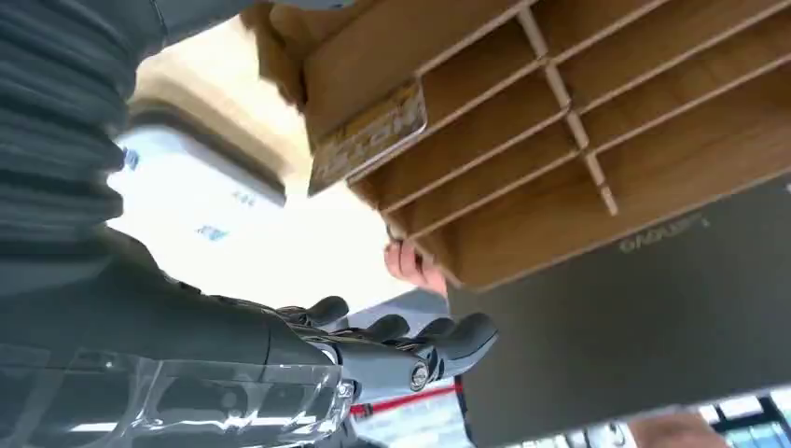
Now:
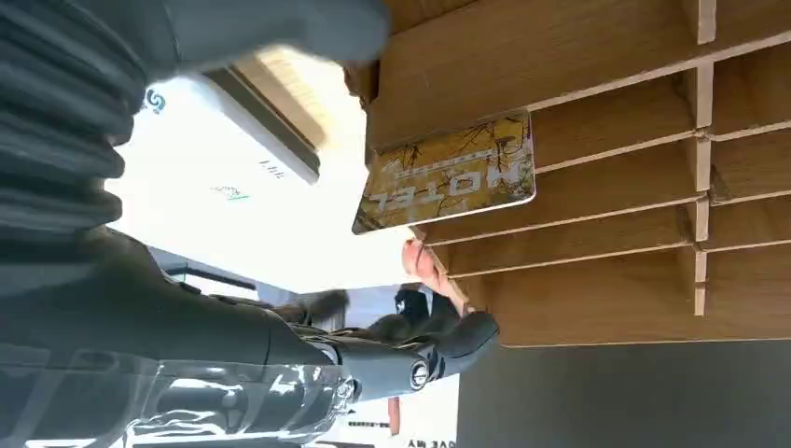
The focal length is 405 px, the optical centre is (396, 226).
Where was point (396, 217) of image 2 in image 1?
[338, 174]
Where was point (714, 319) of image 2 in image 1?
[629, 213]
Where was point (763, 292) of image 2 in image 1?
[657, 181]
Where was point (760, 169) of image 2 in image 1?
[600, 78]
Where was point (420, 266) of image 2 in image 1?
[403, 266]
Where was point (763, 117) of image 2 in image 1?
[577, 37]
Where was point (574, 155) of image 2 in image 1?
[463, 102]
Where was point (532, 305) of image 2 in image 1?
[488, 249]
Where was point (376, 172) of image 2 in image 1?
[319, 155]
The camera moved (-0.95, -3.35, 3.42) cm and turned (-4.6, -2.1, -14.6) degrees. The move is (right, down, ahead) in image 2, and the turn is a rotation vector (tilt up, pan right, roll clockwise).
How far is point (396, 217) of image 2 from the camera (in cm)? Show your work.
Match in image 1: (338, 174)
Lens distortion: small
Without the rotation = (338, 174) rotated by (4.6, 2.1, 14.6) degrees = (371, 130)
Shift in y = 130 - 217 = -87 px
Pixels from centre = 130 - 226 = -96 px
Depth = (focal length × move down - pixels from centre × move ahead) / shift = (405 × (-3.35) - (-96) × 3.42) / (-87) = (-1356.75 - (-328.32)) / (-87) = -1028.43 / (-87) = 11.8 cm
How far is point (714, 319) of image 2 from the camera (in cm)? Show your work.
Match in image 1: (629, 213)
Lens distortion: small
Without the rotation = (629, 213) rotated by (4.6, 2.1, 14.6) degrees = (649, 243)
Shift in y = 243 - 319 = -76 px
Pixels from centre = 243 - 226 = 17 px
Depth = (focal length × move down - pixels from centre × move ahead) / shift = (405 × (-3.35) - 17 × 3.42) / (-76) = (-1356.75 - 58.14) / (-76) = -1414.89 / (-76) = 18.6 cm
